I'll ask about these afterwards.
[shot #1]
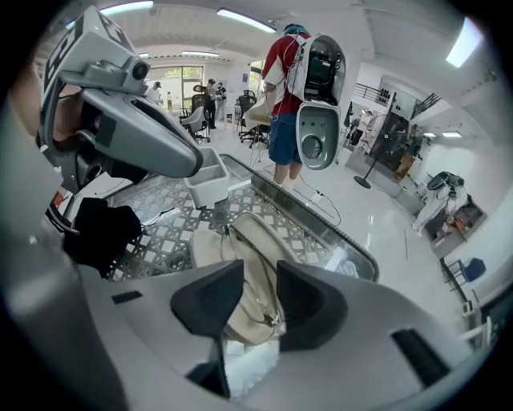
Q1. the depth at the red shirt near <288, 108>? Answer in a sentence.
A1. From the viewpoint of this photo, the red shirt near <288, 108> is 71.0 centimetres away.

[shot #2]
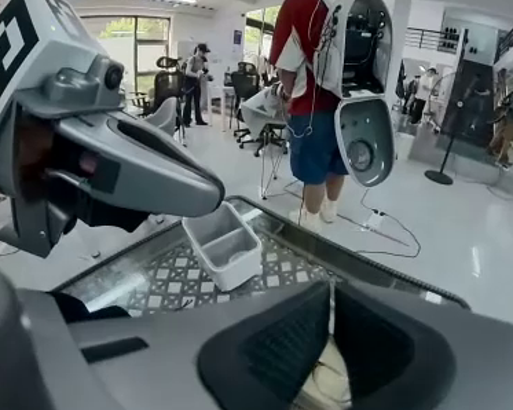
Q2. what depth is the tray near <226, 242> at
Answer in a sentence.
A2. As far as I can tell, the tray near <226, 242> is 37.8 centimetres from the camera.

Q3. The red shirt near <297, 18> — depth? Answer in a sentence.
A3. The range from the camera to the red shirt near <297, 18> is 65.1 centimetres.

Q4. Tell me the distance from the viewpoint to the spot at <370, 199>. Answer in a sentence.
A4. The camera sees the spot at <370, 199> at a depth of 166.5 centimetres.

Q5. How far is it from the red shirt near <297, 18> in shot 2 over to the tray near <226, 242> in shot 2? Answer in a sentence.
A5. The estimated distance from the tray near <226, 242> in shot 2 to the red shirt near <297, 18> in shot 2 is 88.4 centimetres.

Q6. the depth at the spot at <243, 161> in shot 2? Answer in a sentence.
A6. The depth of the spot at <243, 161> in shot 2 is 253.6 centimetres.

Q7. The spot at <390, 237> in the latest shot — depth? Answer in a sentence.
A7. In camera coordinates, the spot at <390, 237> in the latest shot has a depth of 127.2 centimetres.

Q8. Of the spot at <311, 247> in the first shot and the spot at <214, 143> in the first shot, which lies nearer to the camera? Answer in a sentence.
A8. Between the spot at <311, 247> in the first shot and the spot at <214, 143> in the first shot, the one that comes first in depth is the spot at <311, 247> in the first shot.

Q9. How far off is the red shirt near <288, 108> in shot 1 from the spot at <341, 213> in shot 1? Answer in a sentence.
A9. A string stretched from the spot at <341, 213> in shot 1 to the red shirt near <288, 108> in shot 1 would measure 125.0 centimetres.

